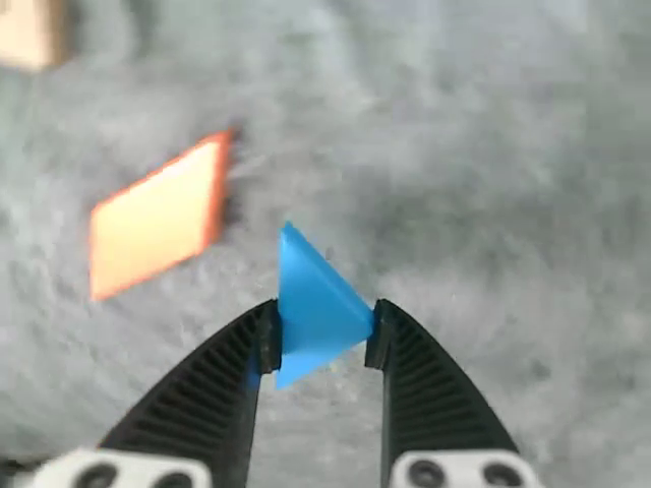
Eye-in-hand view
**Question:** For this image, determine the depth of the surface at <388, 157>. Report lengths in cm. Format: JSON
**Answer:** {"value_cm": 12.5}

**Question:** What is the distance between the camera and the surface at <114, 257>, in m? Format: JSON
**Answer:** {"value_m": 0.140}

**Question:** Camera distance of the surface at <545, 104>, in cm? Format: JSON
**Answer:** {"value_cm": 11.5}

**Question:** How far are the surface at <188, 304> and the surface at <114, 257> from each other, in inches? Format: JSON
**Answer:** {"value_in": 1.2}

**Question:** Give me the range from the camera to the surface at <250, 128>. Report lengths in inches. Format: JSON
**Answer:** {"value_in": 4.9}

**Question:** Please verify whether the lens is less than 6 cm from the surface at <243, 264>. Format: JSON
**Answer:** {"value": false}

